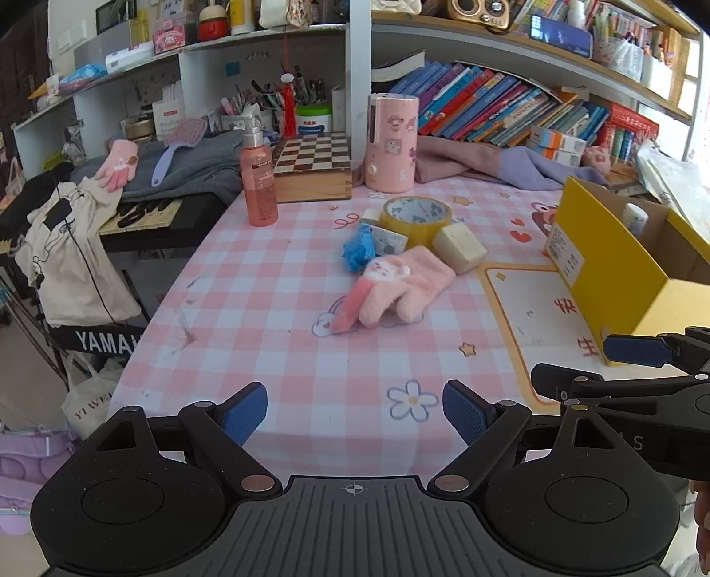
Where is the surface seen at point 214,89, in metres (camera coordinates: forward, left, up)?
(0.708, 0.391, 0.596)

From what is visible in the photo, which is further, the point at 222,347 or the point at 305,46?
the point at 305,46

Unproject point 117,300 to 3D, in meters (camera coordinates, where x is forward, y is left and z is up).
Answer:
(0.518, 0.458, 0.012)

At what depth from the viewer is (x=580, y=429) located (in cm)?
7.7

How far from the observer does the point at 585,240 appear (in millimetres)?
317

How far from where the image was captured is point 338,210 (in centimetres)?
48.4

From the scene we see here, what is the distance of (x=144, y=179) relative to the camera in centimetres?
51.1

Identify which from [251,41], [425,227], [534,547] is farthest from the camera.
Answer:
[251,41]

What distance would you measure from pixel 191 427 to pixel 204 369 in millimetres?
210

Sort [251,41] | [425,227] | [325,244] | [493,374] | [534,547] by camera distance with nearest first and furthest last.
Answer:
[534,547], [493,374], [425,227], [325,244], [251,41]

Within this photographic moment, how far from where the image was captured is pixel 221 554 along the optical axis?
0.039 m

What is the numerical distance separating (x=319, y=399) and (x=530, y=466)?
0.679 ft

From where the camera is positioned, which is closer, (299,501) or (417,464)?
(299,501)

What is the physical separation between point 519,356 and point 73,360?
1.275 meters

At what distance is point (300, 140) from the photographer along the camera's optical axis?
0.634 m

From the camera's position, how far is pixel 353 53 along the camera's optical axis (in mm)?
504

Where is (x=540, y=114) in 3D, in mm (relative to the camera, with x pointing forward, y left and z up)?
(622, -452, 472)

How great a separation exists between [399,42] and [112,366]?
1.288 m

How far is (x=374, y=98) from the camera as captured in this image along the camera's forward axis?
0.430 meters

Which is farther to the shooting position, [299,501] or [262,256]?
[262,256]

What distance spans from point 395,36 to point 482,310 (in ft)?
2.613

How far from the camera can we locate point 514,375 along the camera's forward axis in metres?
0.267

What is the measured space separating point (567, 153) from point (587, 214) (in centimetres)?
47.7
